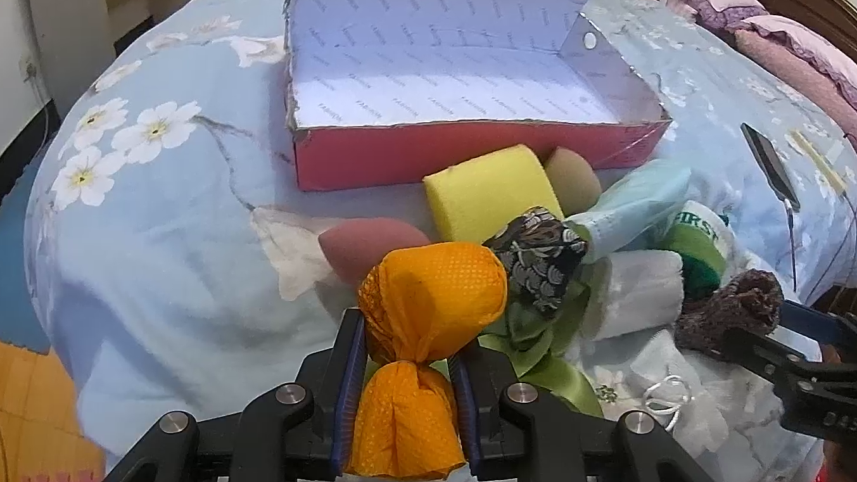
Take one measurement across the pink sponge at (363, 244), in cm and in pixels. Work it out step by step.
Physical span: about 3.7 cm
Edges: (330, 265), (403, 222)
Span in the image = sqrt((403 - 330)^2 + (265 - 222)^2) = 85 px
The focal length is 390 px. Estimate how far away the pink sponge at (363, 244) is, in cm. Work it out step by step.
Distance = focal length * physical span / span in the image = 390 * 3.7 / 85 = 17.0 cm
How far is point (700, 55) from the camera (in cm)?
72.8
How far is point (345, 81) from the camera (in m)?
0.281
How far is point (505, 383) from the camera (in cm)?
8.1
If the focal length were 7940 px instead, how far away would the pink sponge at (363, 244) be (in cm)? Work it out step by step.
Distance = focal length * physical span / span in the image = 7940 * 3.7 / 85 = 345.6 cm
